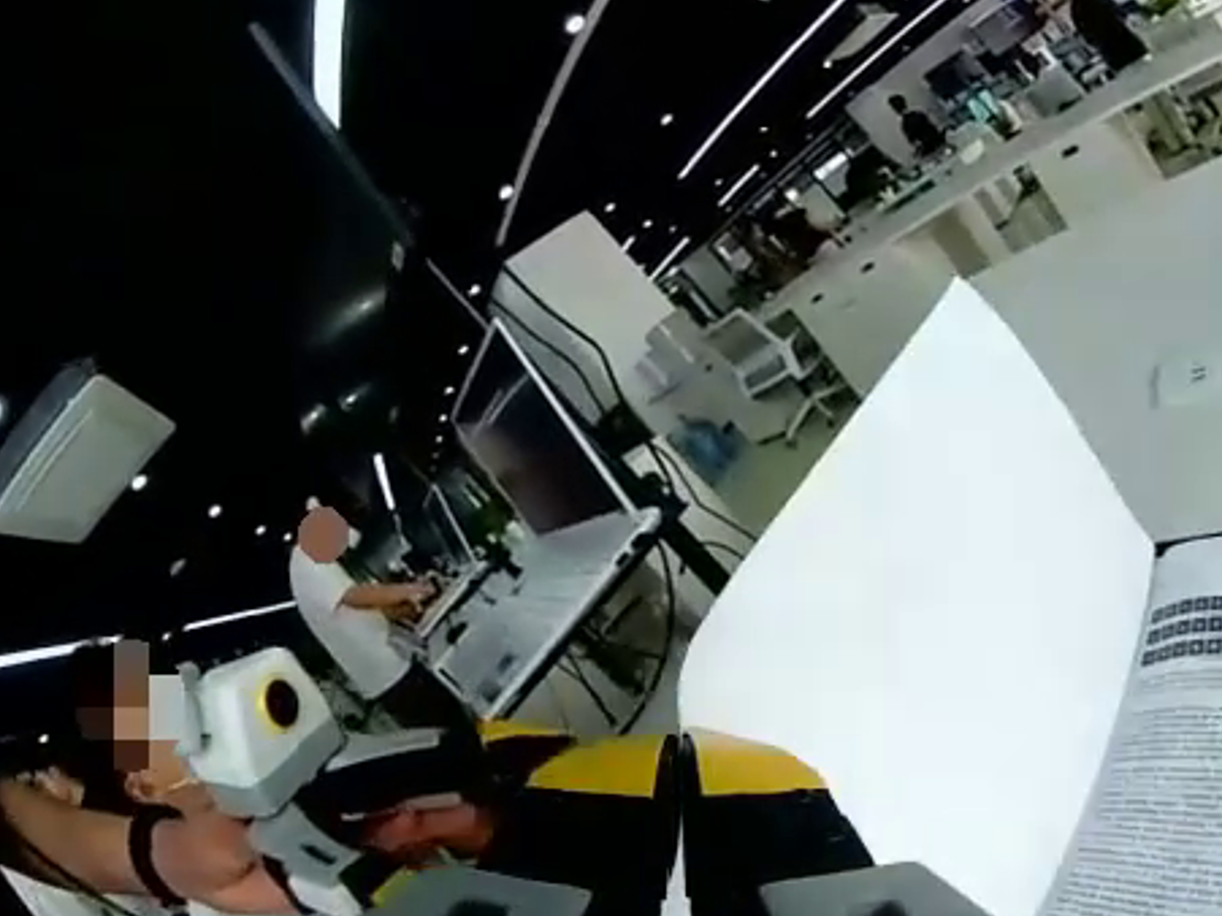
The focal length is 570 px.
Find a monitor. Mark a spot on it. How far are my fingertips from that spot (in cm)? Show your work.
Where the fingertips would meet: pixel (685, 749), depth ~ 12.5 cm
Monitor: pixel (521, 434), depth ~ 62.3 cm
Forward = object depth - fingertip depth = 62.3 - 12.5 = 49.8 cm
Right of the fingertips ~ -16.8 cm
Down from the fingertips ~ -12.1 cm
Straight-line distance = sqrt(forward**2 + right**2 + down**2) = sqrt(49.8**2 + (-16.8)**2 + (-12.1)**2) = 53.9 cm
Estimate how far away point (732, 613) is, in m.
0.125
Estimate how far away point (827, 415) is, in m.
3.279
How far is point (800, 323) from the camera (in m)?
3.106
